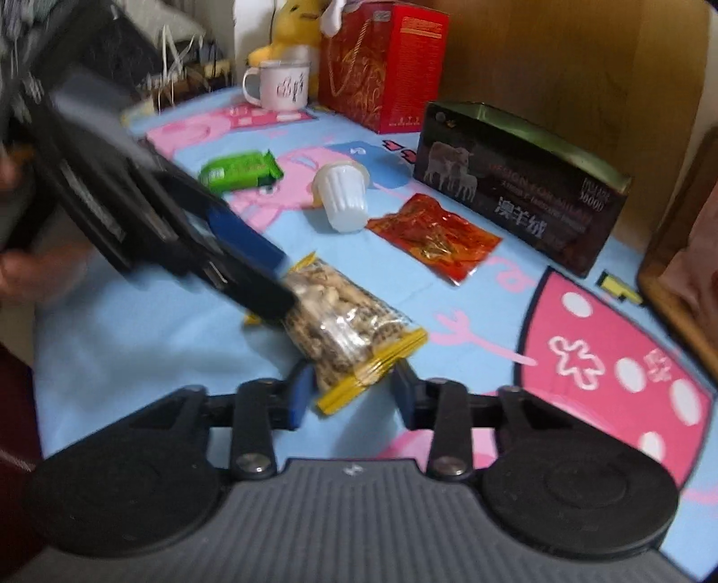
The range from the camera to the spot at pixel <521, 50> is 0.312 metres.
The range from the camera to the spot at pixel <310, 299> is 0.167 metres.
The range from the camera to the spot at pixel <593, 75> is 0.253 metres.
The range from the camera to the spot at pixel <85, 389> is 0.141 metres.
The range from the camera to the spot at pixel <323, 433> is 0.143 metres.
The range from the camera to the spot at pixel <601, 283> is 0.230 metres.
